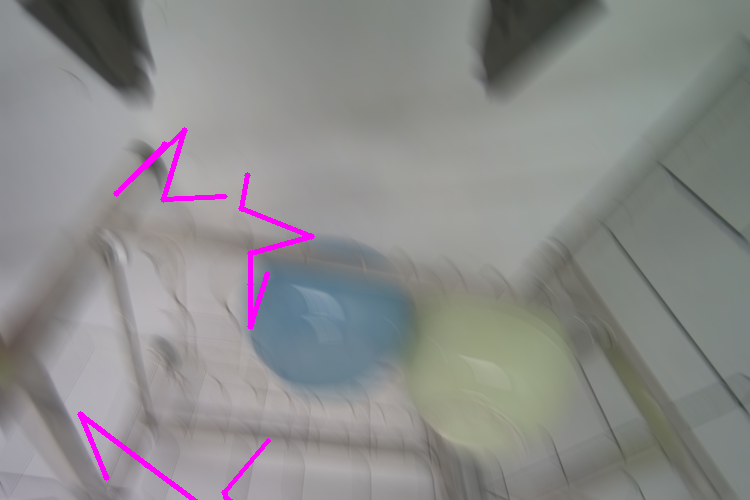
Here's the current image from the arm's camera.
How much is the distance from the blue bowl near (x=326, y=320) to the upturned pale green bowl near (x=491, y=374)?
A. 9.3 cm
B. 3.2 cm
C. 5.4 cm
A.
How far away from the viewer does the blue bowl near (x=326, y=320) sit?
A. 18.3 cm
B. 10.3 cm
A.
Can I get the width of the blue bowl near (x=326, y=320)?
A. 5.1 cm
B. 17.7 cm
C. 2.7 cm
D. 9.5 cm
D.
